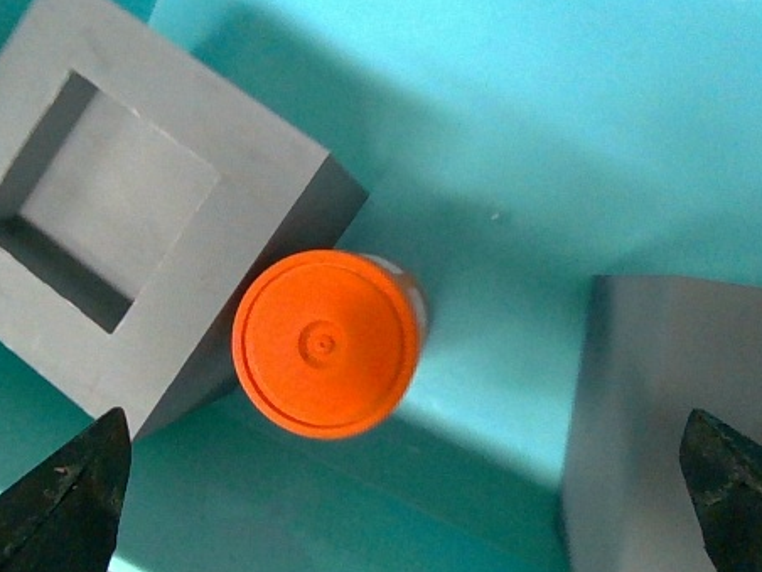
The square-recess cube at (108, 191) sits, compared with the box at (577, 71), to the left in the photo.
The vertical direction in the picture that takes the square-recess cube at (108, 191) to the box at (577, 71) is up.
